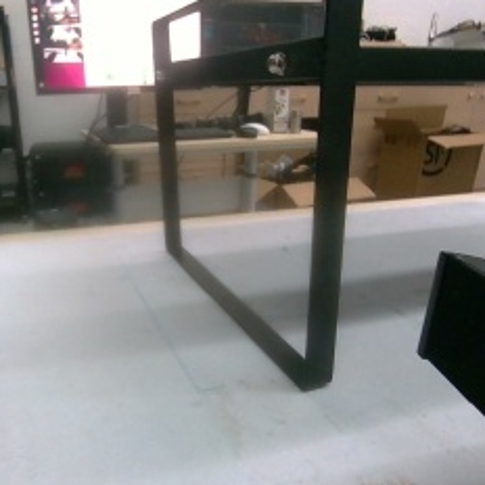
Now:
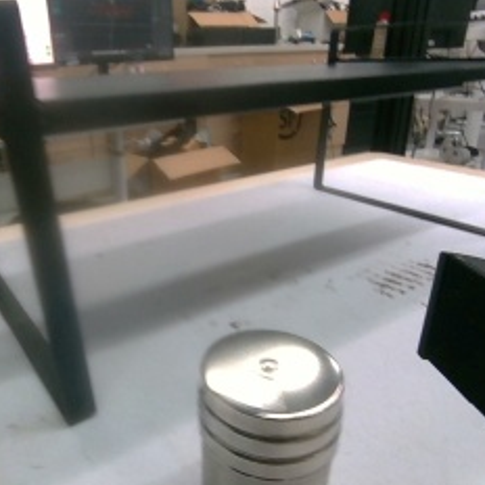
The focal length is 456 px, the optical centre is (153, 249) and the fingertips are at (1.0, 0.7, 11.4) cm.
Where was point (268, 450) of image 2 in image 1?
out of view
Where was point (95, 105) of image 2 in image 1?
[403, 59]
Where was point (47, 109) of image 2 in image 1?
[361, 57]
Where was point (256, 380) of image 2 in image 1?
out of view
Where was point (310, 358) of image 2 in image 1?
out of view
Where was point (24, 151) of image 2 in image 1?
[336, 95]
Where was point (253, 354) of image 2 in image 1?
out of view
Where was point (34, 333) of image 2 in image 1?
[241, 305]
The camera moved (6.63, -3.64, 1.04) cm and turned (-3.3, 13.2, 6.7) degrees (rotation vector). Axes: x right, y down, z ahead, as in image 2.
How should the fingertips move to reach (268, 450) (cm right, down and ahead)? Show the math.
Same point in image 1: out of view, so can't triangulate
Depth by eye ≈ 12.0 cm
Right of the camera = (x − centre x) × depth ÷ focal length = (268 − 153) × 12.0 ÷ 456 = 3.0 cm
Down from the camera = (y − centre y) × depth ÷ focal length = (450 − 249) × 12.0 ÷ 456 = 5.3 cm
Offset = (right, down, depth) − fingertips = (3.0, 5.3, 12.0) − (1.0, 0.7, 11.4) = (2.0, 4.6, 0.6) cm
Between the fingers? no
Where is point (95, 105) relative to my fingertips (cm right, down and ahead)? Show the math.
Same point in image 1: (403, 59)
Lens distortion: small
With the camera's turn undone = (403, 59) rotated by (3.3, -13.2, -6.7) degrees = (262, 25)
Parallax in x = 262 − 95 = 167 px
Pixels from centre = 262 − 153 = 109 px
Depth = (focal length × move right − pixels from centre × move ahead) ÷ parallax = (456 × 6.63 − 109 × 1.04) ÷ 167 = (3023.28 − 113.36) ÷ 167 = 2909.92 ÷ 167 = 17.4 cm
Right of the camera = (x − centre x) × depth ÷ focal length = (95 − 153) × 17.4 ÷ 456 = -2.2 cm
Down from the camera = (y − centre y) × depth ÷ focal length = (105 − 249) × 17.4 ÷ 456 = -5.5 cm
Offset = (right, down, depth) − fingertips = (-2.2, -5.5, 17.4) − (1.0, 0.7, 11.4) = (-3.2, -6.2, 6.0) cm
Between the fingers? no
